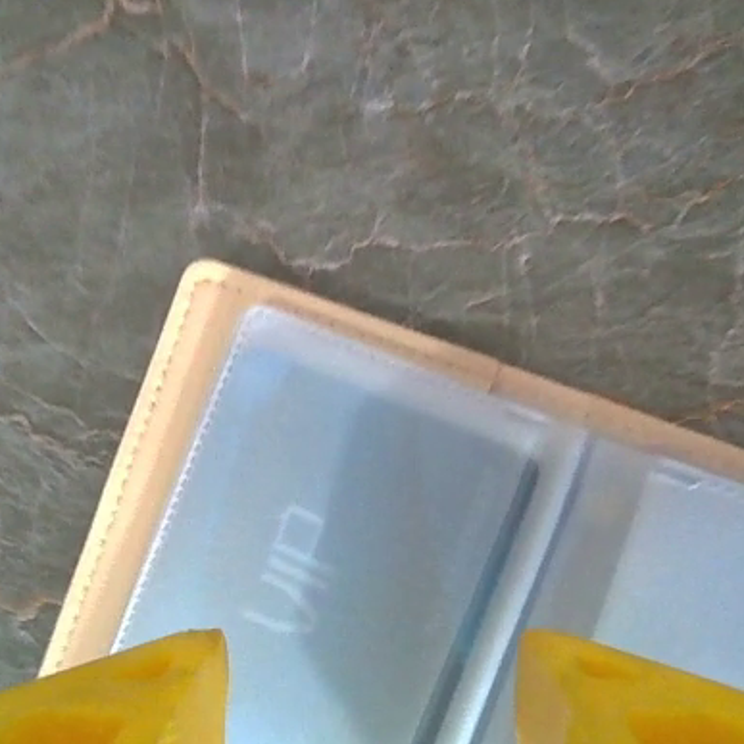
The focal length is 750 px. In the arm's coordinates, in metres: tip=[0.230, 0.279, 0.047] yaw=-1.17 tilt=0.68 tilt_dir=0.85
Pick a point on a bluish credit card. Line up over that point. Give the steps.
Bluish credit card: pixel (402, 545)
Spot straight below the gripper: (428, 632)
Gap right in the image ≈ -0.004 m
Gap up in the image ≈ 0.013 m
Image right, in the arm's axes = (cos(yaw), sin(yaw)) = (cos(-1.17), sin(-1.17)) = (0.390, -0.921)
Image up, in the arm's axes = (-sin(yaw), cos(yaw)) = (0.921, 0.390)
Move = gap right × image right + gap up × image up = -0.004 × (0.390, -0.921) + 0.013 × (0.921, 0.390) = (0.010, 0.009) m
Target = tip + move = (0.230, 0.279) + (0.010, 0.009) = (0.240, 0.288) m
Length of the move = √(0.010² + 0.009²) = 0.013 m
Already lined up (within 0.02 m)? 0.013 < 0.02, so yes
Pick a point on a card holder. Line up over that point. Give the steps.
Card holder: pixel (181, 391)
Spot straight below the gripper: (428, 632)
Gap right in the image ≈ -0.044 m
Gap up in the image ≈ 0.039 m
Image right, in the arm's axes = (cos(yaw), sin(yaw)) = (cos(-1.17), sin(-1.17)) = (0.390, -0.921)
Image up, in the arm's axes = (-sin(yaw), cos(yaw)) = (0.921, 0.390)
Move = gap right × image right + gap up × image up = -0.044 × (0.390, -0.921) + 0.039 × (0.921, 0.390) = (0.019, 0.056) m
Target = tip + move = (0.230, 0.279) + (0.019, 0.056) = (0.249, 0.335) m
Length of the move = √(0.019² + 0.056²) = 0.059 m
Already lined up (within 0.02 m)? 0.059 ≥ 0.02, so no
